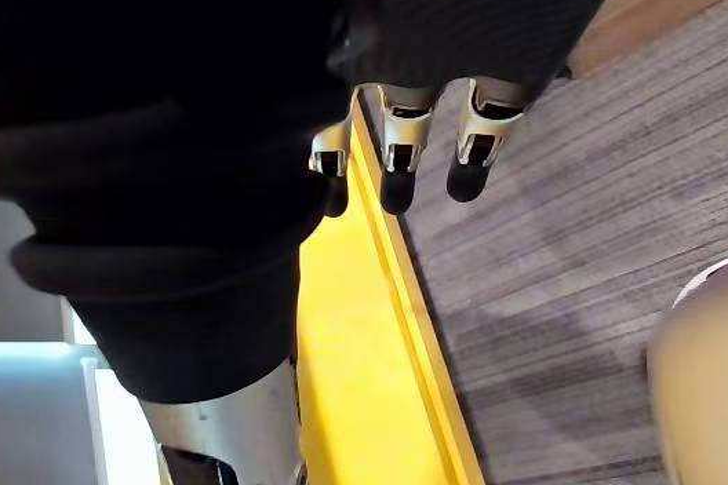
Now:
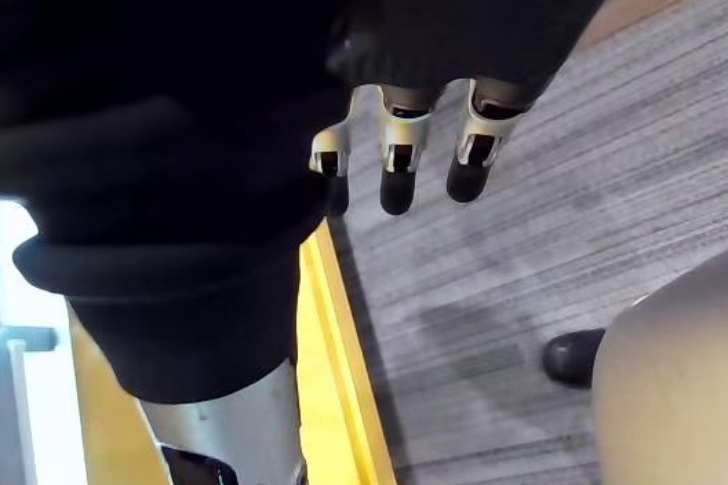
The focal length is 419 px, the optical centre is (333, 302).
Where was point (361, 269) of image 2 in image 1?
[429, 275]
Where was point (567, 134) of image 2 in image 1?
[657, 120]
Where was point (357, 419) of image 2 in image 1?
[445, 435]
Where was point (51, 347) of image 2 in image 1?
hidden
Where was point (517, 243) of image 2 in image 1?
[606, 240]
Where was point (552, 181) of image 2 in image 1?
[642, 171]
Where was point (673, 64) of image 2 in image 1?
out of view
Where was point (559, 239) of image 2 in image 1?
[655, 234]
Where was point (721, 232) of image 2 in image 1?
out of view
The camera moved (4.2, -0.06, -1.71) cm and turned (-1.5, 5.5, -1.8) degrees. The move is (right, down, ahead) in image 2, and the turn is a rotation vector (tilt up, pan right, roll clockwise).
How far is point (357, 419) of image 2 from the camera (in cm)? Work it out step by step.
Same point in image 1: (445, 435)
Lens distortion: small
Corrected for the turn = (445, 435) rotated by (1.5, -5.5, 1.8) degrees = (398, 423)
Disparity in x = 398 - 357 = 41 px
Pixels from centre = 398 - 333 = 65 px
Depth = (focal length × move right - pixels from centre × move ahead) / disparity = (419 × 4.2 - 65 × (-1.71)) / 41 = (1759.8 - (-111.15)) / 41 = 1870.95 / 41 = 45.6 cm
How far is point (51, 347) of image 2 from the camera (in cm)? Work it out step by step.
Same point in image 1: hidden, so can't triangulate
Depth ≈ 101.0 cm
